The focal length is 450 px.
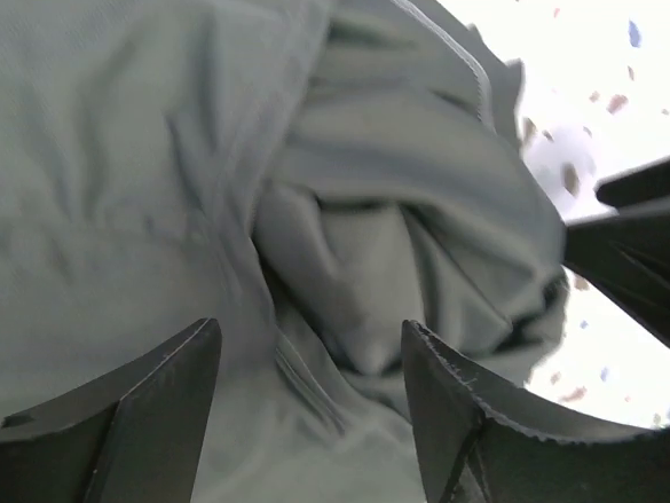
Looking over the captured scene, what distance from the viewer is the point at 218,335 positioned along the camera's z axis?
14.8 centimetres

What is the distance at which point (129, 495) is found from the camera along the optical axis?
82 mm

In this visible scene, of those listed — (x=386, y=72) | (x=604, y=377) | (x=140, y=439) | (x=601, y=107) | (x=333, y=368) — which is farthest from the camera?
(x=604, y=377)

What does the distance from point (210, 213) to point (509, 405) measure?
14.5cm

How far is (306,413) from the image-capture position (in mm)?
204

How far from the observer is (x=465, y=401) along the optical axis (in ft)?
0.27

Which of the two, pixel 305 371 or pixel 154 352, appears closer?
pixel 154 352

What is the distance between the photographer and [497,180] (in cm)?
18.6

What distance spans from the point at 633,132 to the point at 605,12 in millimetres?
80

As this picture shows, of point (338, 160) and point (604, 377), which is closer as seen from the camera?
point (338, 160)

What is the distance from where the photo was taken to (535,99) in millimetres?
259

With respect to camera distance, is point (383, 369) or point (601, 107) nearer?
point (383, 369)

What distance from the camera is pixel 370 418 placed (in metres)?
0.20

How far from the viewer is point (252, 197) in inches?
7.14

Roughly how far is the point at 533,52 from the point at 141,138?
0.22 metres

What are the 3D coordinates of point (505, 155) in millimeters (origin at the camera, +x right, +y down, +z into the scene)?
(72, -41, 189)

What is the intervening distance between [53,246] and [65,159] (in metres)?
0.03

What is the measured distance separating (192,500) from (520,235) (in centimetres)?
18.1

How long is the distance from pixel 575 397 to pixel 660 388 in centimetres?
10.0

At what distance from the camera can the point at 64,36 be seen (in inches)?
6.46

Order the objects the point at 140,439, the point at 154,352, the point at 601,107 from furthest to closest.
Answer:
the point at 601,107 → the point at 154,352 → the point at 140,439

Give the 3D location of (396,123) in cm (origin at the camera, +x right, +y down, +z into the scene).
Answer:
(2.6, -5.4, 18.8)

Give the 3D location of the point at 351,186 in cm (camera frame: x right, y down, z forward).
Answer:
(0.6, -2.6, 17.6)
